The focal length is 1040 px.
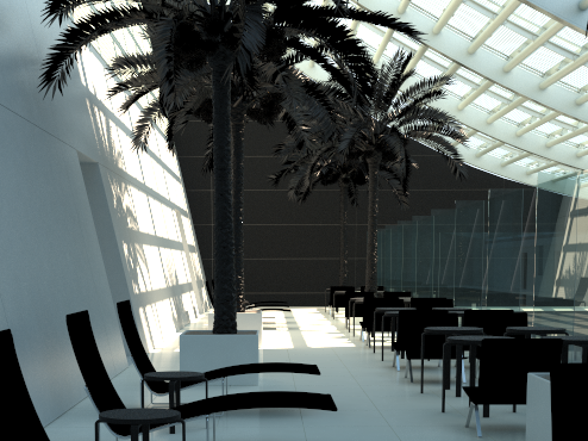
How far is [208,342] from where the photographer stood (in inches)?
512

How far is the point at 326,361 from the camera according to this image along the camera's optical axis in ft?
53.5

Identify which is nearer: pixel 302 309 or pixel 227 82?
pixel 227 82

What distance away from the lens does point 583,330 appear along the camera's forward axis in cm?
1267

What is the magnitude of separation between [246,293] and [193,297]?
25.3 ft

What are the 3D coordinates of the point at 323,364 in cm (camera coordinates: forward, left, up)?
(1592, -45, -220)

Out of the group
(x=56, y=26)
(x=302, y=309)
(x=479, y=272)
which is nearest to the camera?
(x=56, y=26)

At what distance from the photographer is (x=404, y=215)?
38449 mm

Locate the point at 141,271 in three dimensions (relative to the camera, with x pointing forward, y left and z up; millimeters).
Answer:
(19703, 2901, -957)

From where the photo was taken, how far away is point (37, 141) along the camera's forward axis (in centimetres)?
1273

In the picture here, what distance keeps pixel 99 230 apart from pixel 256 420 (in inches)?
320

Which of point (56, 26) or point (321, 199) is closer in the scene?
point (56, 26)

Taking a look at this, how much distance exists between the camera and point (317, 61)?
1478cm

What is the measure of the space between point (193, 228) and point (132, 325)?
88.8ft

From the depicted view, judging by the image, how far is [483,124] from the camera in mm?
31985

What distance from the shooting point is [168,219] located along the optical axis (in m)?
28.3

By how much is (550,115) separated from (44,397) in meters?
20.9

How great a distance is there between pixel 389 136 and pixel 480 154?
479 inches

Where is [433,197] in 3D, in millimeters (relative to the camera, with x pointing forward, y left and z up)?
(38505, -5060, 779)

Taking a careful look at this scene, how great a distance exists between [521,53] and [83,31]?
13249mm

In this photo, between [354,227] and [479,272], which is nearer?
[479,272]

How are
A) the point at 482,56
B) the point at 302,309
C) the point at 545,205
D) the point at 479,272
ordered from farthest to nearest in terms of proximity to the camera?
the point at 302,309 > the point at 482,56 > the point at 479,272 > the point at 545,205

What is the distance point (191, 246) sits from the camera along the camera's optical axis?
34.6 m
